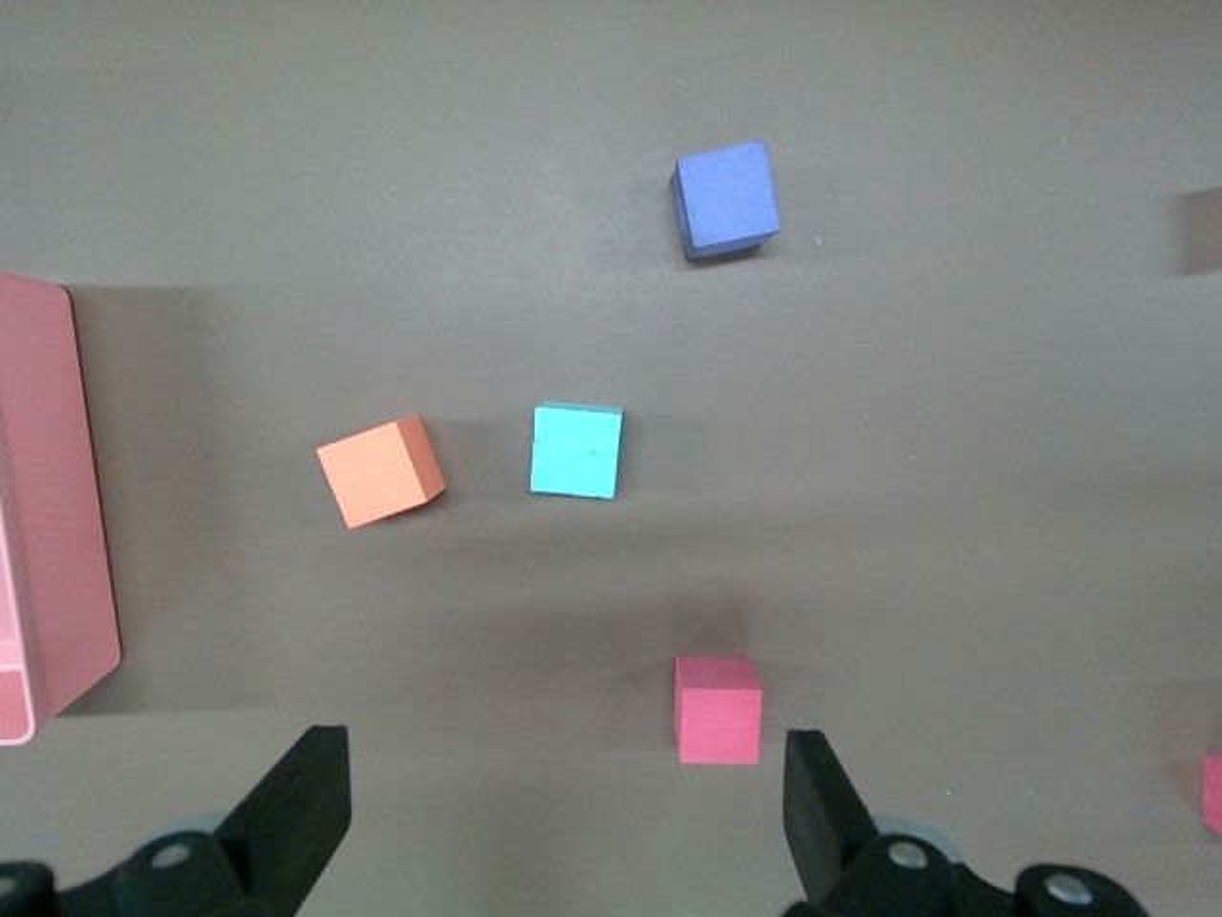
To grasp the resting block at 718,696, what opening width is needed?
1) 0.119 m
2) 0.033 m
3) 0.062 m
3
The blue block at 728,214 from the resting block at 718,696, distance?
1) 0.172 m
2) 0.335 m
2
